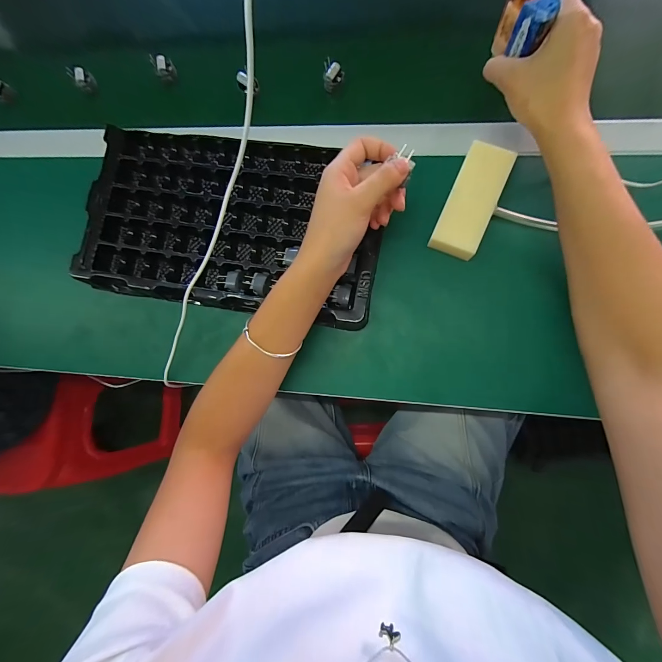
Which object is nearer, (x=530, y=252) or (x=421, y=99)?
(x=530, y=252)

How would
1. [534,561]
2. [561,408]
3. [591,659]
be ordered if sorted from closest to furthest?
[591,659]
[561,408]
[534,561]

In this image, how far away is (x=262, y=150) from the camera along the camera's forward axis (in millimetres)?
381

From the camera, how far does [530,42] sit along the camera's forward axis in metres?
0.298

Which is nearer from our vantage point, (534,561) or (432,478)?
(432,478)

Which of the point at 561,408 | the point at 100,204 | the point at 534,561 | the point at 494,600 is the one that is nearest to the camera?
the point at 494,600

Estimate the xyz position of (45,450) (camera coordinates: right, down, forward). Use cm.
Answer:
(-62.0, 25.9, 67.4)

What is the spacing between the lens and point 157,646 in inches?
7.20

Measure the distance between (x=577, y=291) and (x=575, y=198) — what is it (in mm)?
85

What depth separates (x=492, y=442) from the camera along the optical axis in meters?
0.485

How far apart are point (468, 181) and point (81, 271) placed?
1.512 ft

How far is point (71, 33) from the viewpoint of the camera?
120.6 cm

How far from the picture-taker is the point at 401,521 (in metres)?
0.403

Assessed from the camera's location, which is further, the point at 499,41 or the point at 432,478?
the point at 432,478

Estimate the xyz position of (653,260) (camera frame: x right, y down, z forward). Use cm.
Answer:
(25.4, -5.5, 24.4)

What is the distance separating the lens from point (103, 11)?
1.175 metres

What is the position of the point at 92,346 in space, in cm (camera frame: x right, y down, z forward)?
(-31.5, 2.0, 40.9)

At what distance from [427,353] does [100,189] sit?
1.460ft

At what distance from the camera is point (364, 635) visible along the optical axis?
220 millimetres

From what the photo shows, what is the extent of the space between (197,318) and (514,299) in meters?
0.363

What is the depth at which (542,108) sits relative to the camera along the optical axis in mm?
294

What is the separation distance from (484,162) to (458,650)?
421 millimetres

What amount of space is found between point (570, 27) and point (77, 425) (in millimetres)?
1026
